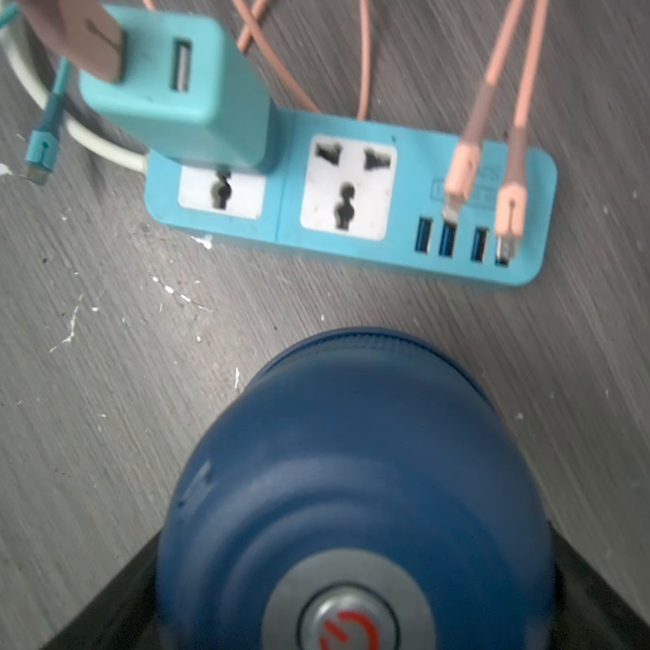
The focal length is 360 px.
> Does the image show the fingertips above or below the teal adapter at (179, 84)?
The fingertips appear below the teal adapter at (179, 84) in the image.
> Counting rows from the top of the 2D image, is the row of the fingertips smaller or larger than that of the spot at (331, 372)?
The row number is larger for the fingertips.
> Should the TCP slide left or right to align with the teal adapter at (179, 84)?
Left, that's it.
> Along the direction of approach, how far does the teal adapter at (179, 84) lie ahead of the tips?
Close to 5.0 centimetres.
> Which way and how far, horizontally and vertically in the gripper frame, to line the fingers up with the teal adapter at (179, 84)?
Go 5.3 centimetres left and 9.9 centimetres up.
